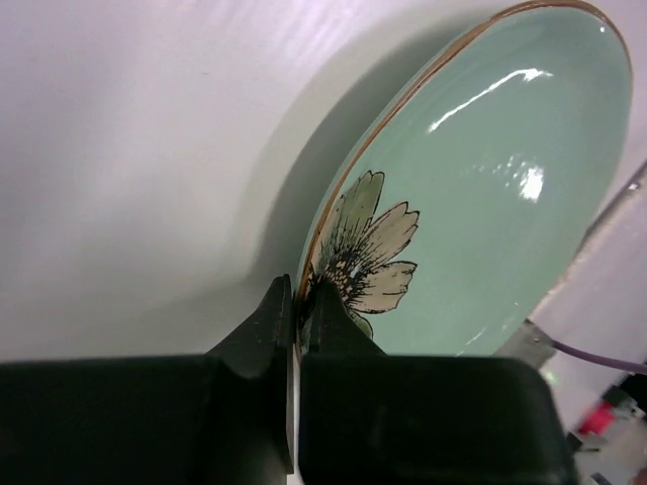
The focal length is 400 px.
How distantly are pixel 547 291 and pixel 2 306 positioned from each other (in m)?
0.30

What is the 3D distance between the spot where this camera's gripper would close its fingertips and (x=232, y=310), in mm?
30

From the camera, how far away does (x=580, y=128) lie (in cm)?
20.6

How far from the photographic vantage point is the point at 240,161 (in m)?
0.12

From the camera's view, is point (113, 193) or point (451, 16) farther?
point (451, 16)

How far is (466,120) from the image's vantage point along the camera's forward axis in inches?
6.11

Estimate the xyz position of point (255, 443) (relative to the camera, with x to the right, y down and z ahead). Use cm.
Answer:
(-1.0, 2.9, 5.7)

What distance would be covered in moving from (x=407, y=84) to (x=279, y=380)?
0.10m

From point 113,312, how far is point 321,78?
0.322 ft

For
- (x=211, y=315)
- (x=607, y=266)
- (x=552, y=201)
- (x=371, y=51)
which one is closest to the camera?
(x=371, y=51)

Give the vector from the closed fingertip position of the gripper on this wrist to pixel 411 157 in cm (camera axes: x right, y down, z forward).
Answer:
(3.9, -5.1, 0.0)

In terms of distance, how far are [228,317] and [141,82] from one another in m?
0.09

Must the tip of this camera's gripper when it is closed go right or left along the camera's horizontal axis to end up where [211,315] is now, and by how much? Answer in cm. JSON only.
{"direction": "left", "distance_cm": 3.6}

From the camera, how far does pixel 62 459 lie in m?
0.03

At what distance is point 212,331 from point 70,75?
95 mm

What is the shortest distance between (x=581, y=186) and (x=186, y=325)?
0.758 feet

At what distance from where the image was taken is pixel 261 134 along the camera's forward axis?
0.12m

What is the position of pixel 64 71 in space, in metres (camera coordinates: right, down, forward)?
(-0.059, -0.039, 0.088)

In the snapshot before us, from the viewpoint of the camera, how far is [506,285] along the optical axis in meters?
0.24

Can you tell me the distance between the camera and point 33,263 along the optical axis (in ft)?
0.34

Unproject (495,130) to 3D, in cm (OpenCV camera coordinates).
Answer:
(7.2, -4.8, 16.8)

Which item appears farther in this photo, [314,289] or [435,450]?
[314,289]

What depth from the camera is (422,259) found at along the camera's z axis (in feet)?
0.61

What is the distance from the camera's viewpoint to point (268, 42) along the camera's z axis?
0.11 meters

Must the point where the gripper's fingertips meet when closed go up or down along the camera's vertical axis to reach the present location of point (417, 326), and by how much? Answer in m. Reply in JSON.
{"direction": "down", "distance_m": 0.026}

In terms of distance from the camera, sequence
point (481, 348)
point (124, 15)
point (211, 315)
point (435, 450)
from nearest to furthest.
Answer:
point (435, 450) < point (124, 15) < point (211, 315) < point (481, 348)

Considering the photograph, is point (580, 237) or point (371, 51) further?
point (580, 237)
